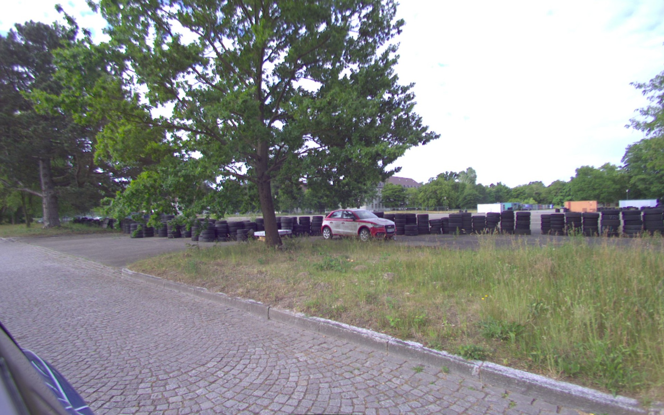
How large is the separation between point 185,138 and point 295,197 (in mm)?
5302

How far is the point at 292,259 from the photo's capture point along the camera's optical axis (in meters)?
8.44

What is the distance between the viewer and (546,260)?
552 centimetres

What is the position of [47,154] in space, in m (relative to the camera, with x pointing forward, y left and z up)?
(28.07, 22.76, 4.11)

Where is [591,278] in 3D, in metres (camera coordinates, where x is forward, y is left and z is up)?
(4.52, -3.47, -0.92)

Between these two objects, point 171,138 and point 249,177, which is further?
point 249,177

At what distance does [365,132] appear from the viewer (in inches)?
338

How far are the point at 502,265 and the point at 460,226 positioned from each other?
1200cm

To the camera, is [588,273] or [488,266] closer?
[588,273]

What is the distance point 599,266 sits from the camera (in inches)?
198

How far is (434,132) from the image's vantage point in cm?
981

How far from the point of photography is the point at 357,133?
821 cm

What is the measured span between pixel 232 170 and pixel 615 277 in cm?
939

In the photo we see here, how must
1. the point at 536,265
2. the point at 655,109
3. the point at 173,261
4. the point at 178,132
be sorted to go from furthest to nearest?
the point at 178,132
the point at 173,261
the point at 655,109
the point at 536,265

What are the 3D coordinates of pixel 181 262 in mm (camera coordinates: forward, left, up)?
(8653, 3651, -1366)

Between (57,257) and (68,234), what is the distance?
622 inches

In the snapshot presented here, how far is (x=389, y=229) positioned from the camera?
15.1 meters

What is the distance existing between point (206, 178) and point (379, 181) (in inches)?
158

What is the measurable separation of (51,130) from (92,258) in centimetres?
1868

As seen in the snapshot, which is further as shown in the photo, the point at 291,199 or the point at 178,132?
the point at 291,199

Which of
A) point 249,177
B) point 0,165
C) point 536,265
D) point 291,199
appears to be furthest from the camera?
point 0,165

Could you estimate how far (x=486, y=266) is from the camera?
5.70 m

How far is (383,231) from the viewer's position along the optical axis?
1475cm
